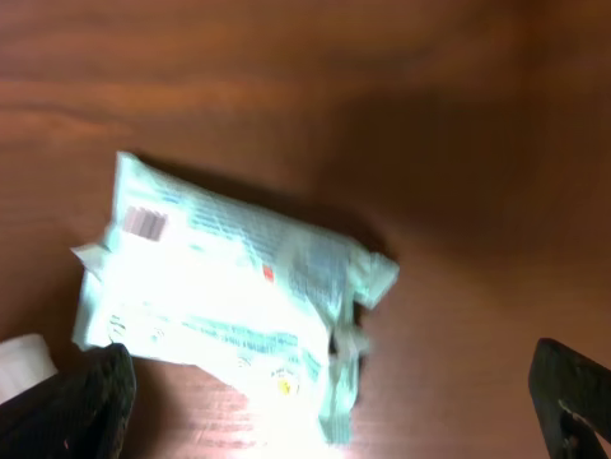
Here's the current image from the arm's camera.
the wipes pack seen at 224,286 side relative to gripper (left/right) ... left
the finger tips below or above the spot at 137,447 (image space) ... above
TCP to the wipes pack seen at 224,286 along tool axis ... 67 mm
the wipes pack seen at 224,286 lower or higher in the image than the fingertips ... higher
